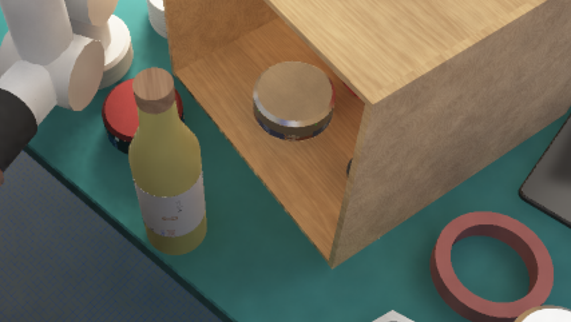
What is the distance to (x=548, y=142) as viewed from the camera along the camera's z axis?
2.607ft

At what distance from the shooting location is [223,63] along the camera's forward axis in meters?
0.822

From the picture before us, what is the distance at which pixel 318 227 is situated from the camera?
2.367 ft

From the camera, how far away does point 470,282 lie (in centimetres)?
70.8

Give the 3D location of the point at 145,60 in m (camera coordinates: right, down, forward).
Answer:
(-0.161, -0.115, 0.827)

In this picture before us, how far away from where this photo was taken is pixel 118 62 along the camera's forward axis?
2.574ft

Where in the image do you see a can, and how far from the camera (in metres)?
(293, 100), 0.756 metres

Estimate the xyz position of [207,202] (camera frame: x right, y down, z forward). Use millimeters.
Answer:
(-78, 41, 736)

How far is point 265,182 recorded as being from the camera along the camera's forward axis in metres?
0.744

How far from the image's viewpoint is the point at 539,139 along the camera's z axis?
31.33 inches

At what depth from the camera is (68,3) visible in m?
0.689
